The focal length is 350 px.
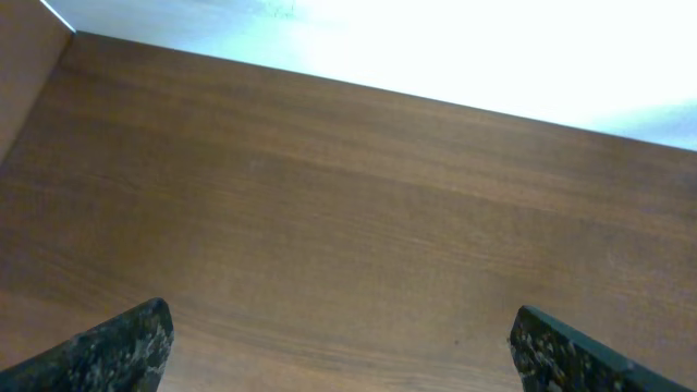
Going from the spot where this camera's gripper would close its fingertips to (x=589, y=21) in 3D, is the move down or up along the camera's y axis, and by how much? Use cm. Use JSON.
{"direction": "up", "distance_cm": 22.4}

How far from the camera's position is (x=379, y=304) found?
48.1 cm

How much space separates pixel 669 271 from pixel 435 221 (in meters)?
0.337

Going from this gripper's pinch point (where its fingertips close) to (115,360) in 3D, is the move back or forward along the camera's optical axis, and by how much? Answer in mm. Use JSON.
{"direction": "back", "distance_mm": 23}

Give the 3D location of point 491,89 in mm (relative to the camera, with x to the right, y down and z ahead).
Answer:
(211, -160, 523)

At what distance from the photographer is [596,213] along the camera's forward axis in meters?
0.520

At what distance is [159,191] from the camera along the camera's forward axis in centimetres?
52.7

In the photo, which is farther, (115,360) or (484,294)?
(484,294)

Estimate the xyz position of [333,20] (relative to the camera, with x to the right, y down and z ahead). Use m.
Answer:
(-0.021, -0.232, 0.461)

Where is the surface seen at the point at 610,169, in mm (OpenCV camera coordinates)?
(403, -43, 541)

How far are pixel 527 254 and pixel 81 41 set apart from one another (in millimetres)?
805

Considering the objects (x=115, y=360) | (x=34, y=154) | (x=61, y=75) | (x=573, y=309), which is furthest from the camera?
(x=61, y=75)

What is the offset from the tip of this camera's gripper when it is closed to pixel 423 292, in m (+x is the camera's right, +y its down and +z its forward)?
(0.102, 0.097, 0.391)

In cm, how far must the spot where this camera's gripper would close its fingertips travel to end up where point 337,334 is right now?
40.3

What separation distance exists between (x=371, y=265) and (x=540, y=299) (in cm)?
23.7

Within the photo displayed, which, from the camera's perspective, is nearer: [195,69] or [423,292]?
[423,292]

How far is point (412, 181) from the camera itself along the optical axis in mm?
533

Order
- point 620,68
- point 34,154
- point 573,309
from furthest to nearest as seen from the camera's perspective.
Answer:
point 34,154 → point 573,309 → point 620,68

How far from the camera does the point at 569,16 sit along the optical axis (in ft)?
1.245

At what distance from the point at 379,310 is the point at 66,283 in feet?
1.427

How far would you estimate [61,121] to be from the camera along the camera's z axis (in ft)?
1.836

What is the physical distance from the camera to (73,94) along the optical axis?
22.61 inches

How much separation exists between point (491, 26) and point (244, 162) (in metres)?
0.382

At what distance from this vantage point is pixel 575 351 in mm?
73

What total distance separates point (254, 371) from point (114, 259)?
25.4 cm

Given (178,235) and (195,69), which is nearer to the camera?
(178,235)

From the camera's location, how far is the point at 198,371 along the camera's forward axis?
17.93 inches
